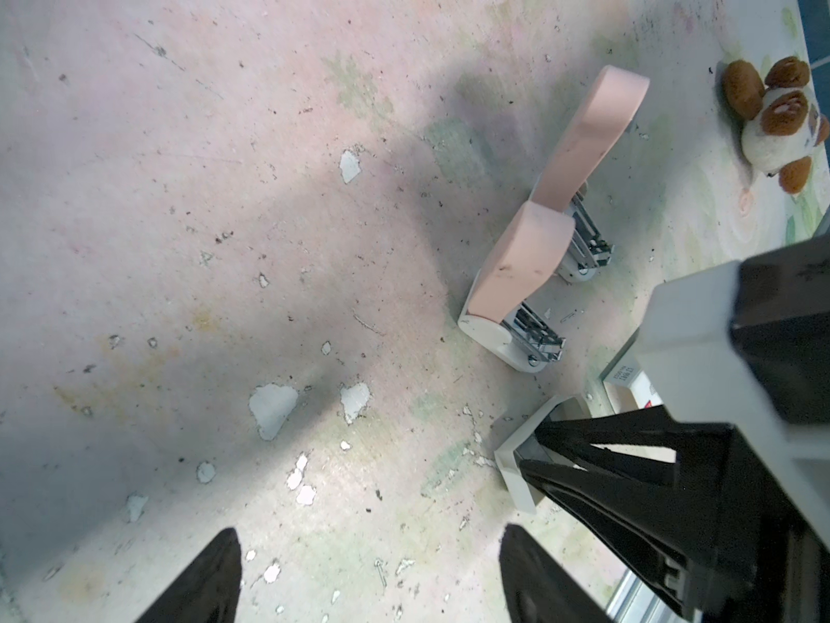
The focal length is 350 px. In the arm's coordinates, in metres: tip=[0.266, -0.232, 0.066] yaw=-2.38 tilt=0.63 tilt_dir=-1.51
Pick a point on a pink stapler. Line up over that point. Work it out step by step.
Pink stapler: pixel (549, 241)
Going straight down, the gripper lands at: (306, 472)
Offset right in the picture ≈ 0.055 m
Offset up in the picture ≈ 0.078 m
Picture right, in the arm's axes = (cos(yaw), sin(yaw)) = (cos(-2.38), sin(-2.38)) = (-0.724, -0.690)
Picture up, in the arm's axes = (-sin(yaw), cos(yaw)) = (0.690, -0.724)
Move = offset right · picture right + offset up · picture up = 0.055 · (-0.724, -0.690) + 0.078 · (0.690, -0.724) = (0.014, -0.094) m
Goal = tip + move = (0.266, -0.232) + (0.014, -0.094) = (0.280, -0.326) m
Distance to move = √(0.014² + (-0.094)²) = 0.095 m
Lined up before the move (within 0.02 m)? 0.095 ≥ 0.02, so no
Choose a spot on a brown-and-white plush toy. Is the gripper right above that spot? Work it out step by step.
Brown-and-white plush toy: pixel (781, 139)
Going straight down, the gripper lands at: (306, 472)
Offset right in the picture ≈ 0.367 m
Offset up in the picture ≈ 0.195 m
Picture right, in the arm's axes = (cos(yaw), sin(yaw)) = (cos(-2.38), sin(-2.38)) = (-0.724, -0.690)
Picture up, in the arm's axes = (-sin(yaw), cos(yaw)) = (0.690, -0.724)
Move = offset right · picture right + offset up · picture up = 0.367 · (-0.724, -0.690) + 0.195 · (0.690, -0.724) = (-0.131, -0.394) m
Goal = tip + move = (0.266, -0.232) + (-0.131, -0.394) = (0.135, -0.626) m
Distance to move = √((-0.131)² + (-0.394)²) = 0.415 m
Lined up (within 0.02 m)? 0.415 ≥ 0.02, so no
